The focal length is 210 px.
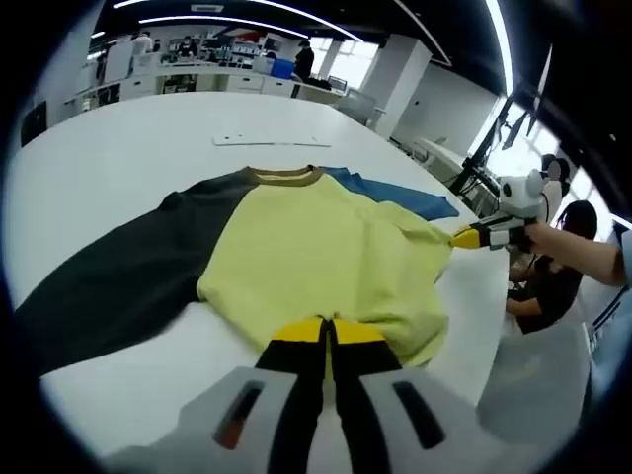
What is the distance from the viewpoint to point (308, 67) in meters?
3.468

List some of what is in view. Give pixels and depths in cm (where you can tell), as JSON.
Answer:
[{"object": "large white table", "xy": [110, 147]}, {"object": "brown collar", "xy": [284, 175], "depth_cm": 31.7}, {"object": "garment", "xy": [325, 261], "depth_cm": 22.2}]

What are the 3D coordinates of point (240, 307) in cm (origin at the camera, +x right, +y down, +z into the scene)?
(-6.7, 6.1, 14.8)

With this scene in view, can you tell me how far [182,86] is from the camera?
2.731 m

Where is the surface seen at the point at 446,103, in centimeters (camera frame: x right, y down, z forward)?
(279.1, -293.9, 350.6)

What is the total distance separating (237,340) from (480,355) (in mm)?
305

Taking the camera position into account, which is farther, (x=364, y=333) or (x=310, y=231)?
(x=310, y=231)

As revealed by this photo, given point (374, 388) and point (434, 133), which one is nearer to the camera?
point (374, 388)

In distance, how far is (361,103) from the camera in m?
2.494

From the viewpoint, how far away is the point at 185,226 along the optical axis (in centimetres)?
18.4

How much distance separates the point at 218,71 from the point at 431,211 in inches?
94.29

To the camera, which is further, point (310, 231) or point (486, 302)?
point (486, 302)

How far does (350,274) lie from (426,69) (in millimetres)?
5734

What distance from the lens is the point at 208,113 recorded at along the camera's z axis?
44.6 cm

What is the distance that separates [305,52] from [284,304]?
506.4 cm

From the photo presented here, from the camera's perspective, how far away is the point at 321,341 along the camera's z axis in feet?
0.275

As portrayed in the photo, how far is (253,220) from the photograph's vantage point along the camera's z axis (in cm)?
22.4

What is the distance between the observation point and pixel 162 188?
0.211 m
